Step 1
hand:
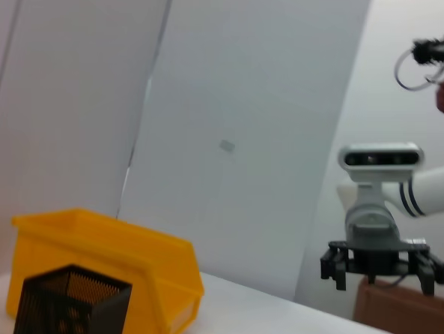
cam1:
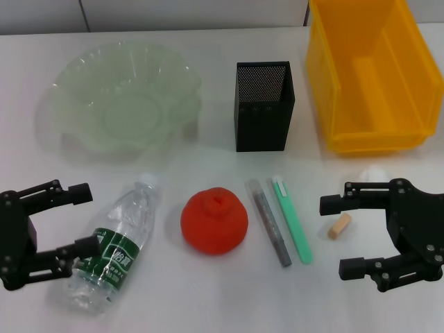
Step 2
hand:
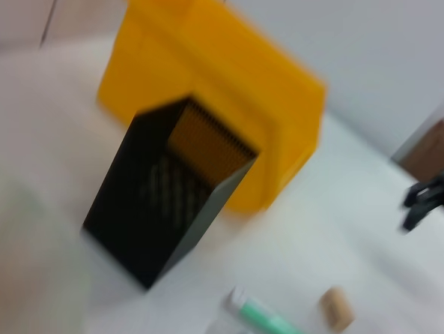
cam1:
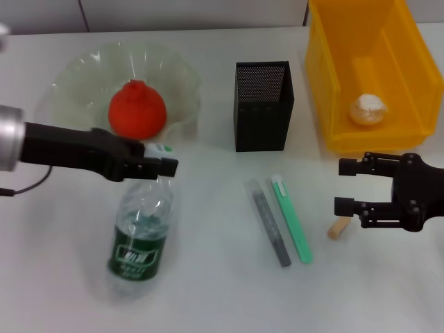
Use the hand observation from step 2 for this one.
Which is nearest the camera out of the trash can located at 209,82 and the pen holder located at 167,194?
the pen holder

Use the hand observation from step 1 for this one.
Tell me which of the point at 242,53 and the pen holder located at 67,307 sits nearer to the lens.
the pen holder located at 67,307

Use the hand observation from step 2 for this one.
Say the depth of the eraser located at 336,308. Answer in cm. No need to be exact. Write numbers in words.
forty-three centimetres

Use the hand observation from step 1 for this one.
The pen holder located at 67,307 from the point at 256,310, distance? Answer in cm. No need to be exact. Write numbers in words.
forty-six centimetres

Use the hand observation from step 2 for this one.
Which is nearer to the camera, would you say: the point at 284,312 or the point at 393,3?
the point at 284,312

